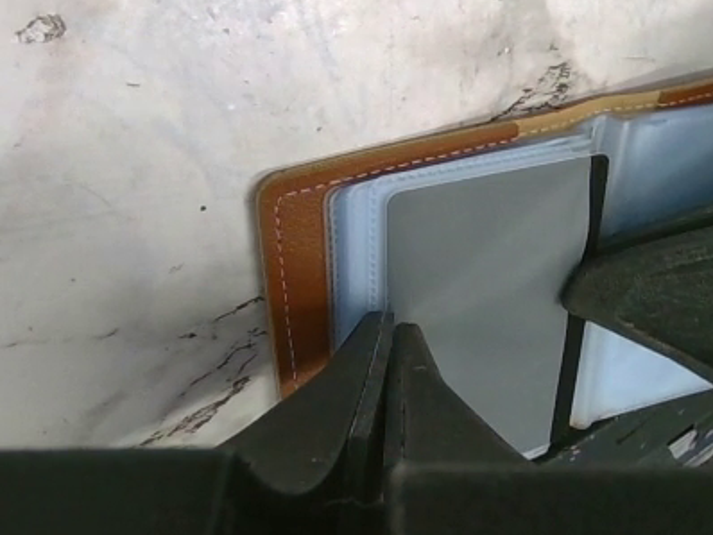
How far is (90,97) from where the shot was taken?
0.107 metres

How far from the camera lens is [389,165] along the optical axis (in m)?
0.137

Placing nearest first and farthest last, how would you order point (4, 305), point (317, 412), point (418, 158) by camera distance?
point (317, 412) → point (4, 305) → point (418, 158)

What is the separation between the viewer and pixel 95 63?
10.5 centimetres

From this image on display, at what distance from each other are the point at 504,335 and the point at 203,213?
0.262 feet

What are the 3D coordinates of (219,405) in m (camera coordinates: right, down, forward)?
(-0.028, 0.029, 0.151)

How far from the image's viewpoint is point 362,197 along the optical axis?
13.4cm

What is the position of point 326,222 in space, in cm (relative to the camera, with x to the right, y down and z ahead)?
(-0.5, -0.9, 13.6)

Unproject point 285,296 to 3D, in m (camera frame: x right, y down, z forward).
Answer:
(-0.014, 0.006, 0.141)

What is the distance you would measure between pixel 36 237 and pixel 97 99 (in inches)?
0.95

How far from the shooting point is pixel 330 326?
0.150 meters

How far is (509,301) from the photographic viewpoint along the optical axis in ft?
0.536

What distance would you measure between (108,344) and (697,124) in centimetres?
13.5

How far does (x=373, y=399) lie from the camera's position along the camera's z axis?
9.9cm

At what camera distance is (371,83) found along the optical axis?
0.129 meters

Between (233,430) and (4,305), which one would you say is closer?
(4,305)

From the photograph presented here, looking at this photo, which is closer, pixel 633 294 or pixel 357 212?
pixel 357 212

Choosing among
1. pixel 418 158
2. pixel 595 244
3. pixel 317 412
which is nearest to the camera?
pixel 317 412

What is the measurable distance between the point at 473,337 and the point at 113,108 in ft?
0.309

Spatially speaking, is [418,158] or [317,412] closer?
[317,412]

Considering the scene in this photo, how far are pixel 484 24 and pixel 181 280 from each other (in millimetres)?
75

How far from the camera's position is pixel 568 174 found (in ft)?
0.501

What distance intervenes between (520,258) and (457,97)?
41mm
